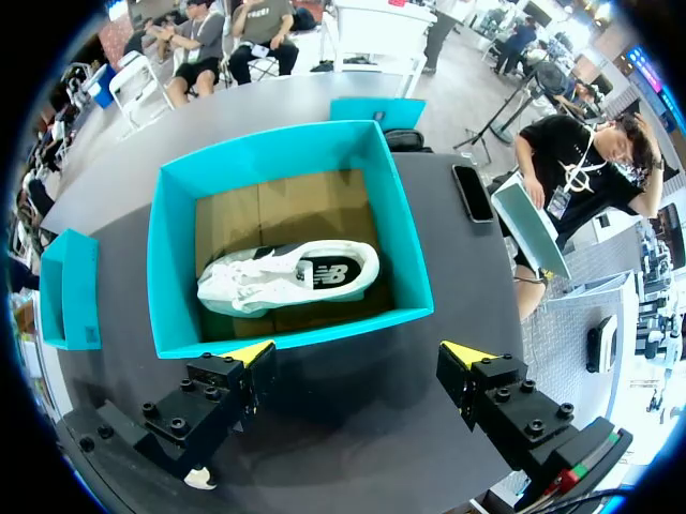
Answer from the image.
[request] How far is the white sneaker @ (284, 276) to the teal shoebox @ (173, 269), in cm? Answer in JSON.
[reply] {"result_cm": 20.4}
